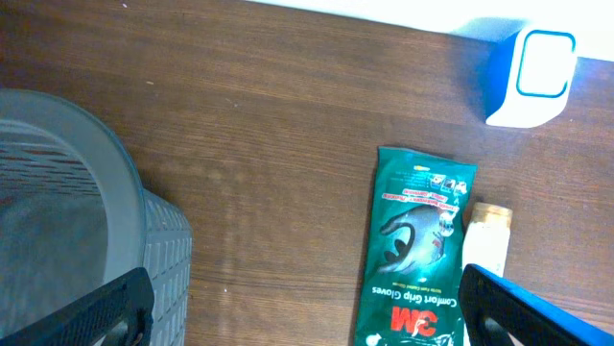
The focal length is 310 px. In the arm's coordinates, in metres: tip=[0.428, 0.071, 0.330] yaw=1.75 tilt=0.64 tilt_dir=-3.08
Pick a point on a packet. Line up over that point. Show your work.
Packet: at (410, 315)
Going straight down, the gripper lands at: (286, 242)
Offset right in the picture ≈ 0.162 m
Offset up in the picture ≈ -0.092 m
Picture right, in the arm's axes = (cos(yaw), sin(yaw)) = (cos(1.75), sin(1.75)) = (-0.178, 0.984)
Picture up, in the arm's axes = (-sin(yaw), cos(yaw)) = (-0.984, -0.178)
Move = offset right × picture right + offset up × picture up = 0.162 × (-0.178, 0.984) + (-0.092) × (-0.984, -0.178) = (0.062, 0.176) m
New position = tip + move = (0.428, 0.071) + (0.062, 0.176) = (0.490, 0.247) m
Distance to move = √(0.062² + 0.176²) = 0.187 m
Lined up to begin with (within 0.02 m)? 0.187 ≥ 0.02, so no
